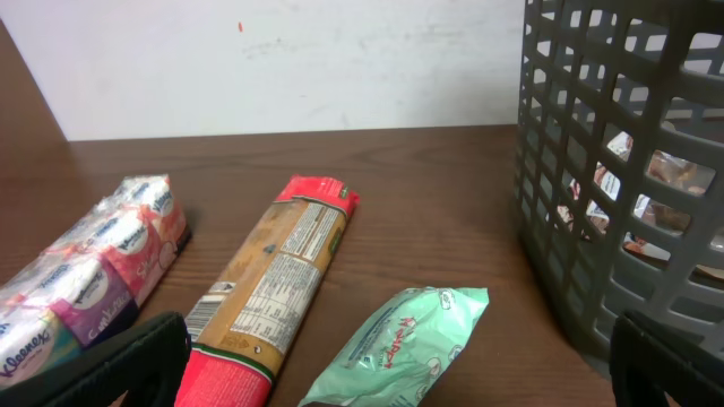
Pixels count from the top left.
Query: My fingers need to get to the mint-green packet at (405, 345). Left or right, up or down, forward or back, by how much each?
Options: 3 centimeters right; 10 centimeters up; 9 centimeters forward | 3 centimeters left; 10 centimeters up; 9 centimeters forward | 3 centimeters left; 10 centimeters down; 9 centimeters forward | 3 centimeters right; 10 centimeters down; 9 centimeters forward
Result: 3 centimeters right; 10 centimeters down; 9 centimeters forward
